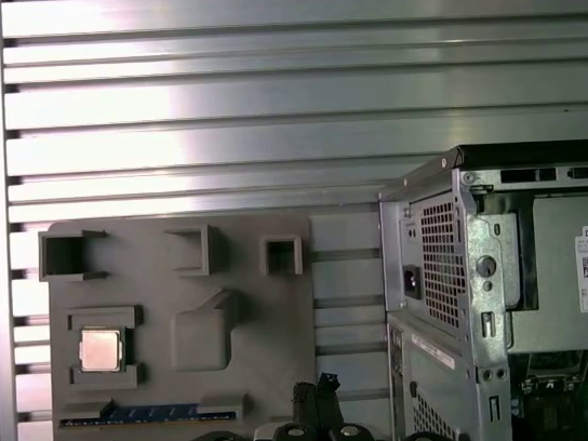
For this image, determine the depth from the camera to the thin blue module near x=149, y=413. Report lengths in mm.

334 mm.

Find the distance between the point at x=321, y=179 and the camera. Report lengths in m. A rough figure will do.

0.37 m from the camera.

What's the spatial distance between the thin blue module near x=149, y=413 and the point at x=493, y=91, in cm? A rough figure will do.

40 cm

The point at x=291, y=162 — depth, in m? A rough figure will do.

Close to 0.37 m.

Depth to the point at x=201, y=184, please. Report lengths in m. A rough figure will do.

The point at x=201, y=184 sits about 0.37 m away.

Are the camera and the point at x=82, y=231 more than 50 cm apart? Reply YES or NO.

NO

